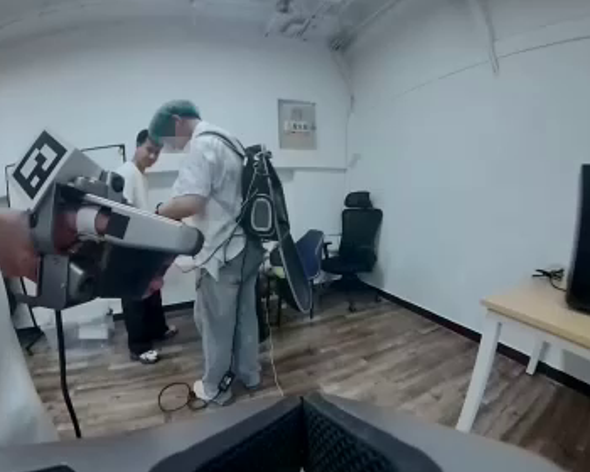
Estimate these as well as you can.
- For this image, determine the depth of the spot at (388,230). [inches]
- 100.5 inches
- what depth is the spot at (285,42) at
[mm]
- 2630 millimetres
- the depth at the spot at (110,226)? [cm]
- 18.1 centimetres
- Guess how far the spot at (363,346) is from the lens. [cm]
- 178.6 centimetres
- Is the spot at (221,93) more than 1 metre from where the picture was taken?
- yes
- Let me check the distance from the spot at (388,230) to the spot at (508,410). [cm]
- 190.7 centimetres
